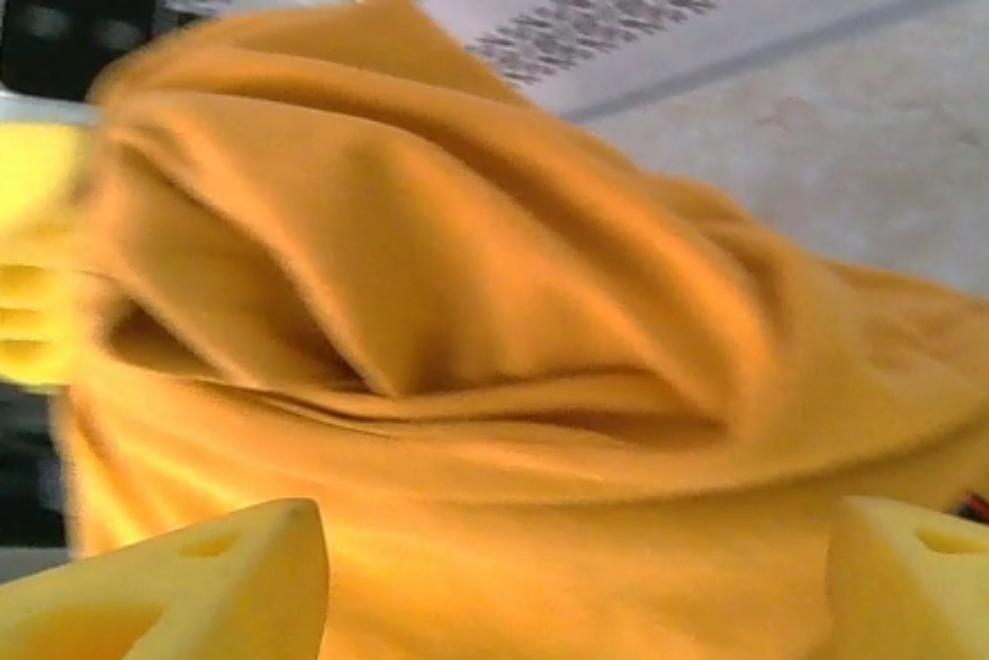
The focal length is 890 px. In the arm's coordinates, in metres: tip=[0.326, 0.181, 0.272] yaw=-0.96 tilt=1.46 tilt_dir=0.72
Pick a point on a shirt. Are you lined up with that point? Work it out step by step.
Shirt: pixel (528, 379)
Going straight down, the gripper lands: below the image
Offset right in the image ≈ -0.032 m
Offset up in the image ≈ 0.062 m
Image right, in the arm's axes = (cos(yaw), sin(yaw)) = (cos(-0.96), sin(-0.96)) = (0.574, -0.819)
Image up, in the arm's axes = (-sin(yaw), cos(yaw)) = (0.819, 0.574)
Move = offset right × image right + offset up × image up = -0.032 × (0.574, -0.819) + 0.062 × (0.819, 0.574) = (0.032, 0.062) m
Target = tip + move = (0.326, 0.181) + (0.032, 0.062) = (0.358, 0.243) m
Length of the move = √(0.032² + 0.062²) = 0.070 m
Lined up (within 0.02 m)? 0.070 ≥ 0.02, so no
